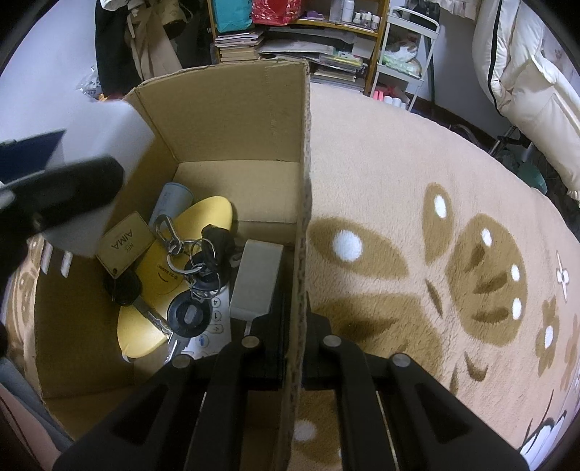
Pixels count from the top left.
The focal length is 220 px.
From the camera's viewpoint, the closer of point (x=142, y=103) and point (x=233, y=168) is point (x=142, y=103).
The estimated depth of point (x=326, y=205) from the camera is 20.5cm.
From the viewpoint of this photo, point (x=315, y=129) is 25.1cm away.
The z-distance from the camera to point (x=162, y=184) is 19.8cm.
